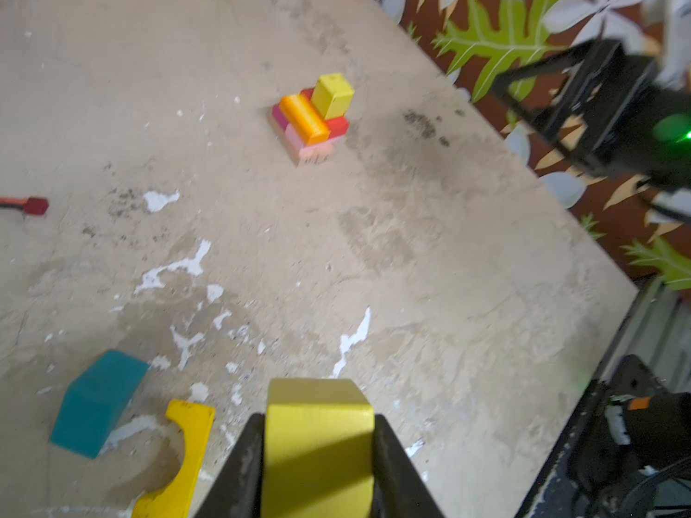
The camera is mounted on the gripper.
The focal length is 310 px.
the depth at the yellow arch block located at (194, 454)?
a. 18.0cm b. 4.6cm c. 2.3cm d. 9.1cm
a. 18.0cm

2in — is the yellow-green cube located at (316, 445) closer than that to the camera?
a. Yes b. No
b. No

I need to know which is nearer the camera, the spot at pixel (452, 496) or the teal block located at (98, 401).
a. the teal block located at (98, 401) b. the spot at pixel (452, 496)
a. the teal block located at (98, 401)

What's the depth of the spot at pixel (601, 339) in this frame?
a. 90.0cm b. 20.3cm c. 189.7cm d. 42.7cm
d. 42.7cm

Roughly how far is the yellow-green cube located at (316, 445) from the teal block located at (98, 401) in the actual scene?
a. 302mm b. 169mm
b. 169mm

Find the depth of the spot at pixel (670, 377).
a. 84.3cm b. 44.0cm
b. 44.0cm

